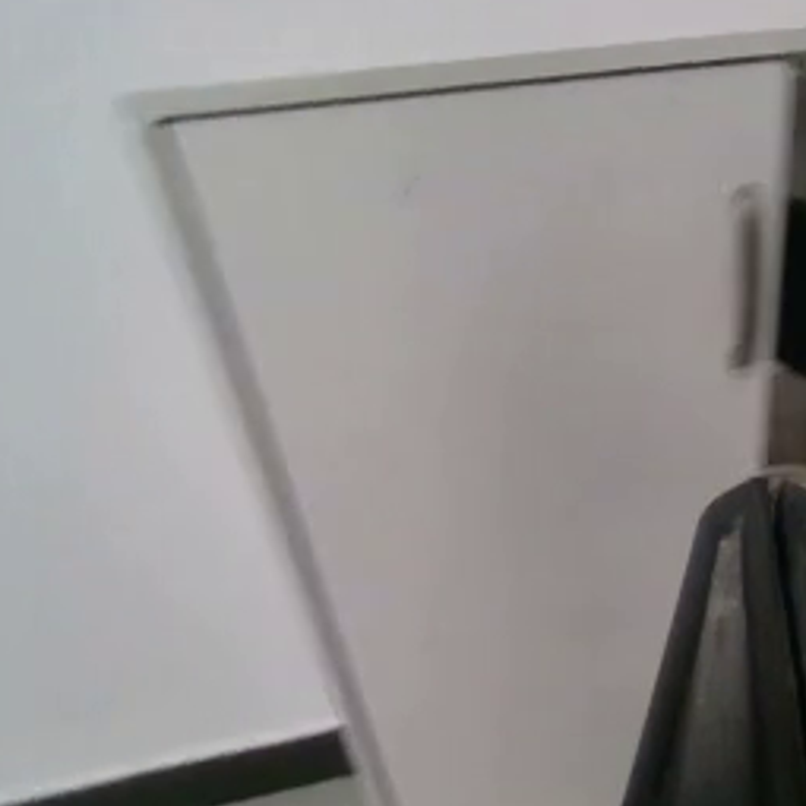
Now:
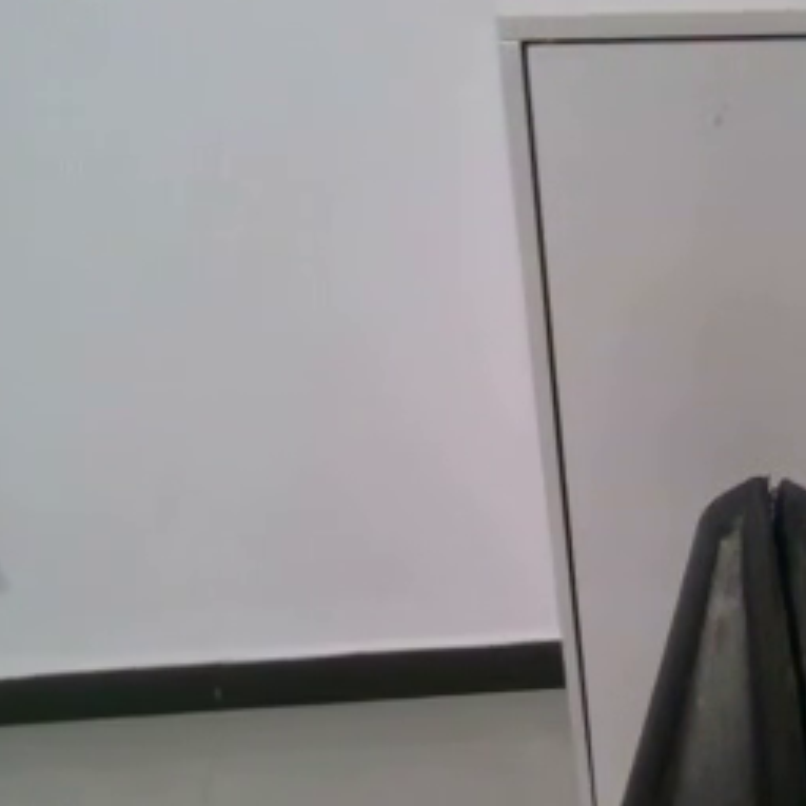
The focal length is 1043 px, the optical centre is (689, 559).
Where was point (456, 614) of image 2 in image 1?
[258, 698]
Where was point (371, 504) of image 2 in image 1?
[137, 597]
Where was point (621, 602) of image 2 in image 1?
[406, 691]
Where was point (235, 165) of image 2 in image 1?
out of view
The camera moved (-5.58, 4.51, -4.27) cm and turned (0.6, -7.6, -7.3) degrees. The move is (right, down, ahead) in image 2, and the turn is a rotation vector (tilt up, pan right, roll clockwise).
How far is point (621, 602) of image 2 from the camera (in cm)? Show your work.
In image 1: (406, 691)
Lens distortion: small
Without the rotation = (406, 691) rotated by (-0.6, 7.6, 7.3) degrees = (535, 671)
Parallax in x = 535 - 621 = -86 px
Pixels from centre = 535 - 689 = -154 px
Depth = (focal length · move right - pixels from centre · move ahead) / parallax = (1043 · (-5.58) - (-154) · (-4.27)) / (-86) = (-5819.94 - 657.58) / (-86) = -6477.52 / (-86) = 75.3 cm
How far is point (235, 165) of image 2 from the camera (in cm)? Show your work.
In image 1: out of view, so can't triangulate
Depth by eye ≈ 82.2 cm
